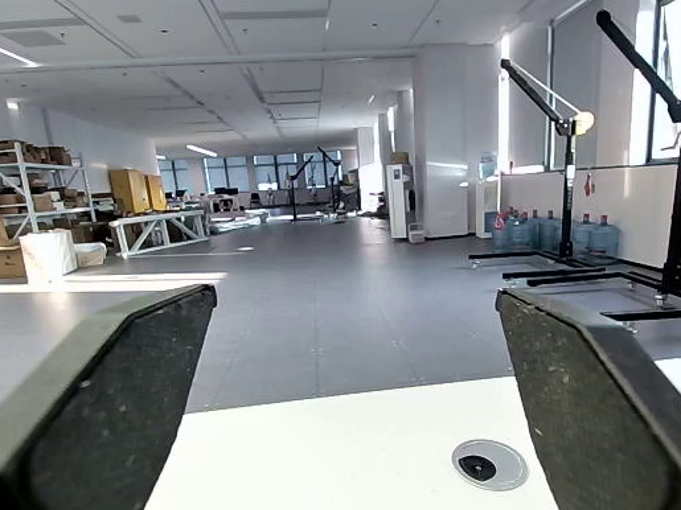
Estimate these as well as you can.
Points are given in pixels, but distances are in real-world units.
Find the distance between the point at (155, 395) and the point at (144, 390).
0.3 centimetres
Find the distance between the point at (230, 420) and the point at (368, 428).
A. 14.4 centimetres B. 27.0 centimetres C. 95.1 centimetres D. 50.6 centimetres
A
Find the distance between the point at (304, 440) and the point at (294, 424).
A. 1.5 centimetres B. 2.9 centimetres
B
Determine the additional camera distance of the point at (294, 424) over the point at (144, 390).
A. 140.0 centimetres B. 67.4 centimetres C. 32.5 centimetres
C
Between the point at (304, 440) and the point at (155, 395), which is at greater depth?
A. the point at (304, 440) B. the point at (155, 395)
A
How far does the point at (483, 485) lie from the point of view of this shot?
A. 60.6 centimetres B. 14.2 centimetres C. 6.9 centimetres D. 29.4 centimetres
D
